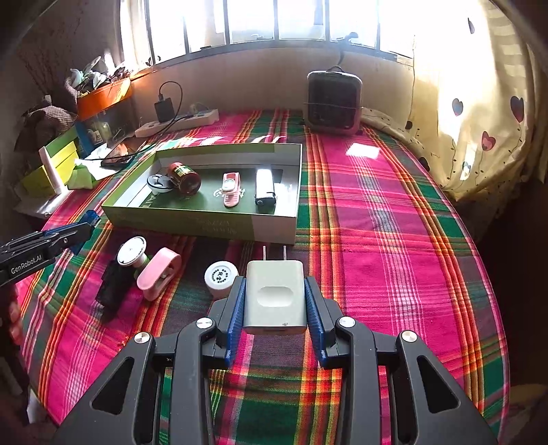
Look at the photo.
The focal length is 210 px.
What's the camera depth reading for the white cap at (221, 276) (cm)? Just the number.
15.6
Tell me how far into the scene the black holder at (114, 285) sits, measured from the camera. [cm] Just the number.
14.9
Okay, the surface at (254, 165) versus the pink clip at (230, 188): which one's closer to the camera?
pink clip at (230, 188)
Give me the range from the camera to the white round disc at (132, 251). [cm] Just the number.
15.8
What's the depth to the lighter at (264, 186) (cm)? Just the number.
24.3
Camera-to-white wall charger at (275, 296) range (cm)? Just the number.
10.6
